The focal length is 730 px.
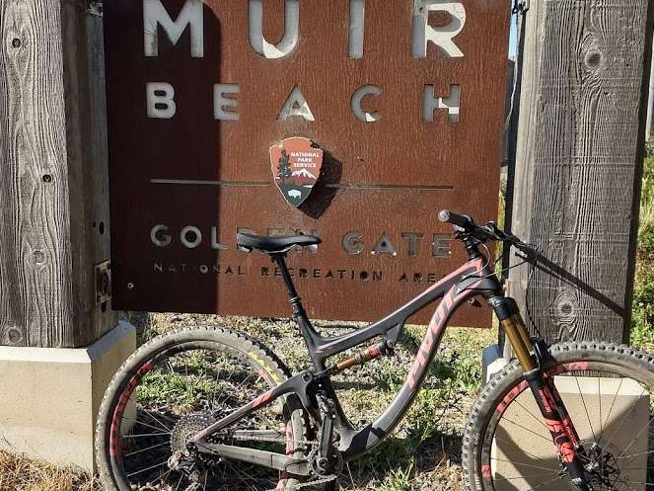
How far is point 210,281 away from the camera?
127 inches

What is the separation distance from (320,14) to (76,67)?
40.2 inches

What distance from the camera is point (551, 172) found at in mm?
2821

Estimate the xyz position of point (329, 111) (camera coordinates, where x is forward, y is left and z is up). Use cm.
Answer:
(304, -1, 55)

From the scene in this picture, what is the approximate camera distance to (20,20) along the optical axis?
2.92 meters

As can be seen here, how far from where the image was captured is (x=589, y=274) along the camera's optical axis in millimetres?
2860

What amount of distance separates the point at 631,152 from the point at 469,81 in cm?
67

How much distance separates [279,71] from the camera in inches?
120

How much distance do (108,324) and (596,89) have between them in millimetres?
2280

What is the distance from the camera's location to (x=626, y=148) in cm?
278

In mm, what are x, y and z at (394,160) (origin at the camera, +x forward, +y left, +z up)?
(3032, -275, 349)

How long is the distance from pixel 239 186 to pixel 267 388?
2.93 ft

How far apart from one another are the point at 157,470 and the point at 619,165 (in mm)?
2261

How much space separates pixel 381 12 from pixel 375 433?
1.64 m

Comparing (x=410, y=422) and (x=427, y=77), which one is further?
(x=410, y=422)

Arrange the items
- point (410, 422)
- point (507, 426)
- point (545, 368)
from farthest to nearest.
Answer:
point (410, 422) > point (507, 426) > point (545, 368)

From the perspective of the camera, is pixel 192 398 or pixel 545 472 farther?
pixel 192 398

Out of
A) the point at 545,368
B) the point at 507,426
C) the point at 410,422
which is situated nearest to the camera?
the point at 545,368

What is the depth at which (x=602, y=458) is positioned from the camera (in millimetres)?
2568

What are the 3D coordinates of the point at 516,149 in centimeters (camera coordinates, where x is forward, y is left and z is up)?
(298, -76, 38)

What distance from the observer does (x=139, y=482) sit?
123 inches

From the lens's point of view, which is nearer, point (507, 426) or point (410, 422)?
point (507, 426)

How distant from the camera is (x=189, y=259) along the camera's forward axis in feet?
10.5
